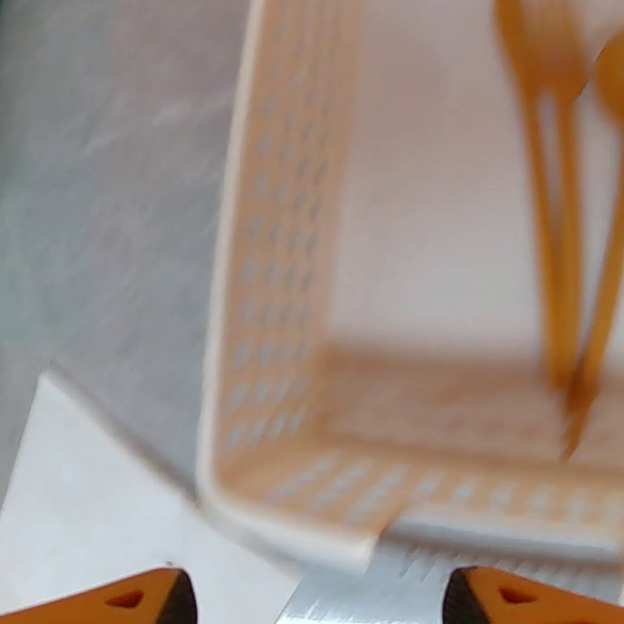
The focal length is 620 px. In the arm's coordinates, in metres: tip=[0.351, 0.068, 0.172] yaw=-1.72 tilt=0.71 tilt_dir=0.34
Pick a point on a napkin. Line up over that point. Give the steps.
Napkin: at (78, 494)
Spot straight below the gripper: (463, 439)
Gap right in the image: about -0.221 m
Gap up in the image: about -0.047 m
Image right, in the arm's axes = (cos(yaw), sin(yaw)) = (cos(-1.72), sin(-1.72)) = (-0.149, -0.989)
Image up, in the arm's axes = (-sin(yaw), cos(yaw)) = (0.989, -0.149)
Move = gap right * image right + gap up * image up = -0.221 * (-0.149, -0.989) + (-0.047) * (0.989, -0.149) = (-0.014, 0.226) m
Goal = tip + move = (0.351, 0.068) + (-0.014, 0.226) = (0.337, 0.294) m
Length of the move = sqrt((-0.014)^2 + 0.226^2) = 0.226 m
Lined up to begin with (within 0.02 m)? 0.226 >= 0.02, so no
